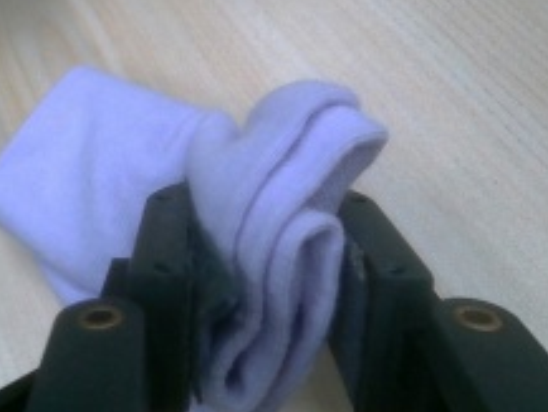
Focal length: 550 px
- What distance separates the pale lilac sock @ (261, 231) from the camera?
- It's about 7.6 cm away.
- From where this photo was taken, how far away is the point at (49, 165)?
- Depth: 9.6 cm.
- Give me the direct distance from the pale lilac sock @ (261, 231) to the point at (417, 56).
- Looks like 7.8 cm.
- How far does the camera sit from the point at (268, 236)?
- About 7.6 cm.
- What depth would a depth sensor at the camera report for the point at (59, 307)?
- Maybe 12.7 cm.
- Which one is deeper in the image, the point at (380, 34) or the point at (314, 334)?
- The point at (380, 34), it's more distant.
